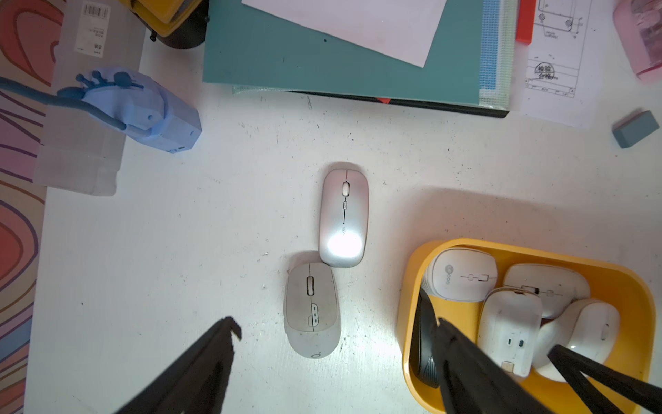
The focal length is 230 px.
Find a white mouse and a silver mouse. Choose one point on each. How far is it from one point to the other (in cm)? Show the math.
White mouse: at (311, 309), depth ≈ 25.2 cm
Silver mouse: at (343, 213), depth ≈ 26.6 cm
Offset in the image plane ≈ 10.4 cm
Depth offset = 26.6 - 25.2 = 1.4 cm
Straight-line distance = √(offset in the image plane² + depth offset²) = √(10.4² + 1.4²) = 10.5 cm
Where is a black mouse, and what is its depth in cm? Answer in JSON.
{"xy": [421, 363], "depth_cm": 23.4}
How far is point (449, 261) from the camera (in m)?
0.262
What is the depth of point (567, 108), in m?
0.293
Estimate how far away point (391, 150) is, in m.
0.291
